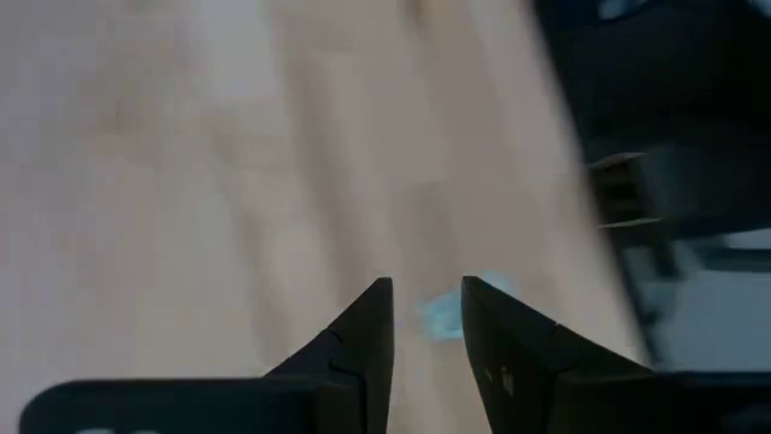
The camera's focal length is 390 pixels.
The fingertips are 13.6 cm off the tabletop.
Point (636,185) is 3.0 cm above the tabletop.
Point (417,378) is 0.0 cm above the tabletop.
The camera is 24.4 cm above the tabletop.
